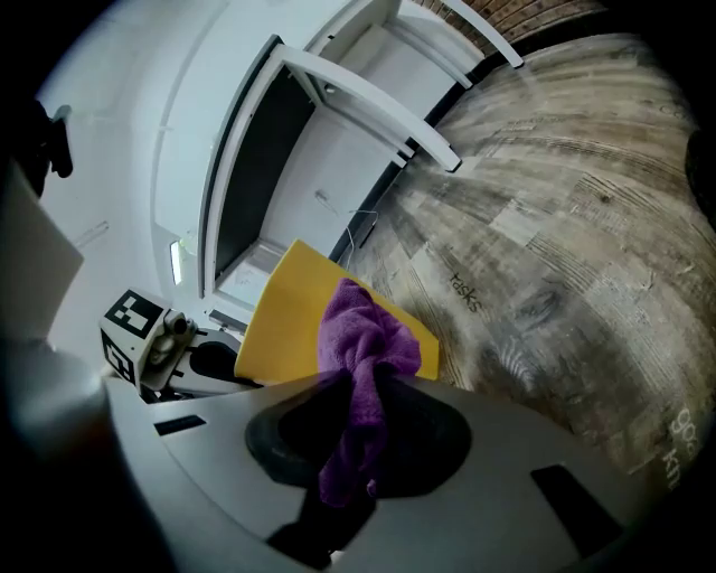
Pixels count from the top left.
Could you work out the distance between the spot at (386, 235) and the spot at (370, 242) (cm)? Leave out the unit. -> 16.4
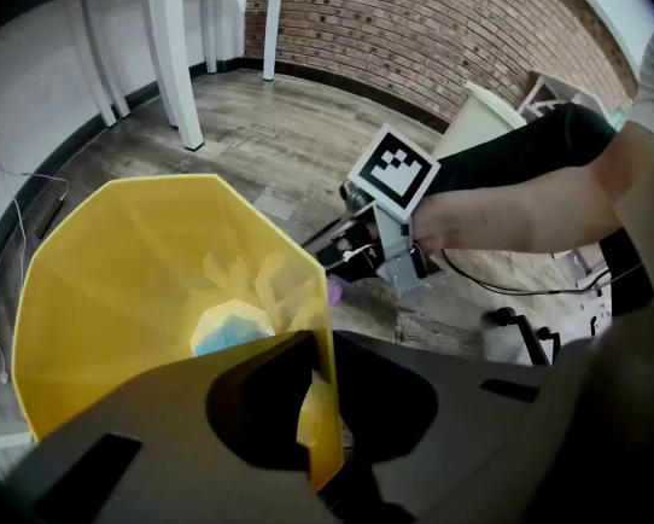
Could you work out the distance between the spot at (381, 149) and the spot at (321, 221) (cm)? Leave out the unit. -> 32.7
